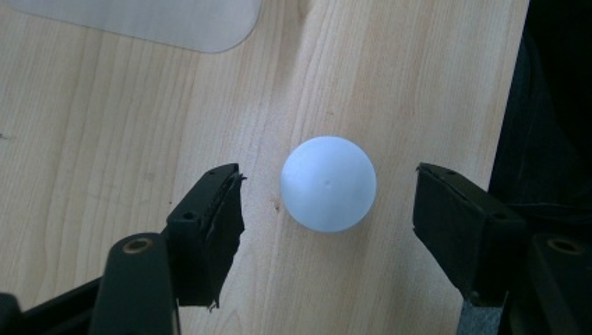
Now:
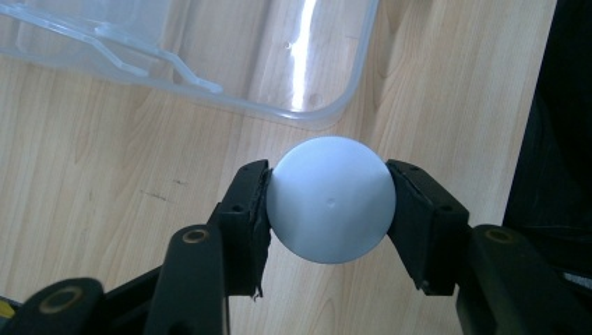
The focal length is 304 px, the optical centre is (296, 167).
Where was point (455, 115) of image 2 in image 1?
[420, 24]
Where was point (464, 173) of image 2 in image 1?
[433, 112]
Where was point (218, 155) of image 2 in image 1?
[64, 90]
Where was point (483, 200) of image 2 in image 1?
[461, 151]
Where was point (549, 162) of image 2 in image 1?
[538, 118]
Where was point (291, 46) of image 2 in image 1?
out of view
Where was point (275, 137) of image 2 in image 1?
[152, 60]
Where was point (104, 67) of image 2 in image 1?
out of view
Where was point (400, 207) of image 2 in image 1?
on the gripper
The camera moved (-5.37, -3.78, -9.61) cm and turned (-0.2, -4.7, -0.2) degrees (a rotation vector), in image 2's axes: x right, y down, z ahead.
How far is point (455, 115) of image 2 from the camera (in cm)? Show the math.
In image 1: (420, 24)
Lens distortion: small
Without the rotation = (420, 24) rotated by (0.2, 4.7, 0.2) degrees = (451, 18)
Parallax in y = 18 − 115 = -97 px
Pixels from centre = 18 − 167 = -149 px
Depth = (focal length × move down − pixels from centre × move ahead) ÷ parallax = (304 × (-3.78) − (-149) × (-9.61)) ÷ (-97) = (-1149.12 − 1431.89) ÷ (-97) = -2581.01 ÷ (-97) = 26.6 cm
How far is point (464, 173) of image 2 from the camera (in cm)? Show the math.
In image 1: (433, 112)
Lens distortion: small
Without the rotation = (433, 112) rotated by (0.2, 4.7, 0.2) degrees = (465, 109)
Parallax in y = 109 − 173 = -64 px
Pixels from centre = 109 − 167 = -58 px
Depth = (focal length × move down − pixels from centre × move ahead) ÷ parallax = (304 × (-3.78) − (-58) × (-9.61)) ÷ (-64) = (-1149.12 − 557.38) ÷ (-64) = -1706.5 ÷ (-64) = 26.7 cm
